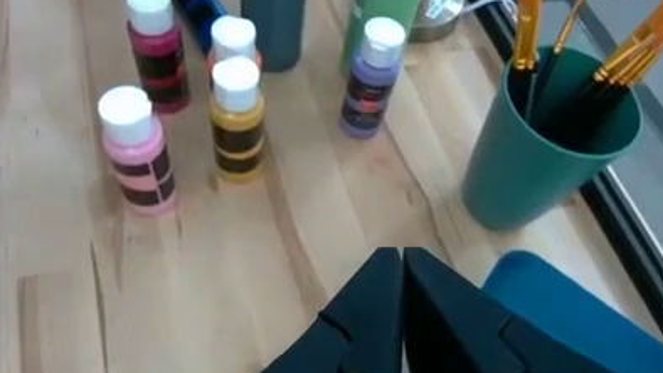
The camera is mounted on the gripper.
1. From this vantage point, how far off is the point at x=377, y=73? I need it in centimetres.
36.8 cm.
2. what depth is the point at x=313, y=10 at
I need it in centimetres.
49.7 cm.
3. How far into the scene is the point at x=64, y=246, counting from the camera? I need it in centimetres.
35.9 cm.
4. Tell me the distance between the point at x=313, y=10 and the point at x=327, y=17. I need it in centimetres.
1.4 cm.
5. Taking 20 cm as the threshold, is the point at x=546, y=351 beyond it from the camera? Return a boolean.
False
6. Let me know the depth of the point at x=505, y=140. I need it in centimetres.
31.9 cm.
